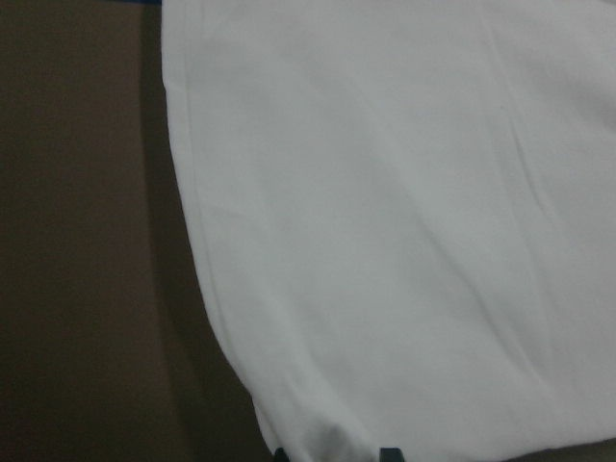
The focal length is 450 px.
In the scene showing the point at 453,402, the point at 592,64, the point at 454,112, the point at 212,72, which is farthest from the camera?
the point at 592,64

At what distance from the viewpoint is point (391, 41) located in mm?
237

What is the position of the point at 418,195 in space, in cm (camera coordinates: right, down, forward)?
(5.2, -1.8, 21.4)

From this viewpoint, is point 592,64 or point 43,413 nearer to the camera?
point 43,413

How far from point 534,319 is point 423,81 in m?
0.131

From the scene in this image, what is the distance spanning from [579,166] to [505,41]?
8.1 cm

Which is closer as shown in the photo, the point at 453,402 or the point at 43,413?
the point at 43,413

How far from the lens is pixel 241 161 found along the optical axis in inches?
7.95

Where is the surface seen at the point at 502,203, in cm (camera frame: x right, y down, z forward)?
(9.8, -1.5, 22.6)

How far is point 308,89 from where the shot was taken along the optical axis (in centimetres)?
22.0

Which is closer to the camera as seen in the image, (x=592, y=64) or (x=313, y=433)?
(x=313, y=433)

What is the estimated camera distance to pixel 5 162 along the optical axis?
0.175m

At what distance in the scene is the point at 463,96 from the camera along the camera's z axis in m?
0.240

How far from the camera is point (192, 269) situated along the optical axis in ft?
0.596

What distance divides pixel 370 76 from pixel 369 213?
74 millimetres

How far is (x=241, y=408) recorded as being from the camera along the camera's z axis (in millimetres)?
171

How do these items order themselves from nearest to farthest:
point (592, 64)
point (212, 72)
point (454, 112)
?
point (212, 72)
point (454, 112)
point (592, 64)

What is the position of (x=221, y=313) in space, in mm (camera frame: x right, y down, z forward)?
(-34, 32, 178)

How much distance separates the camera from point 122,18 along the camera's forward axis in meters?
0.209

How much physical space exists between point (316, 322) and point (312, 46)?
137mm

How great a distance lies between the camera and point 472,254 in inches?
8.25

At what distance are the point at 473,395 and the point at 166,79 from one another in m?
0.196

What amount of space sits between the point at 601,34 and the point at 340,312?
0.776 ft
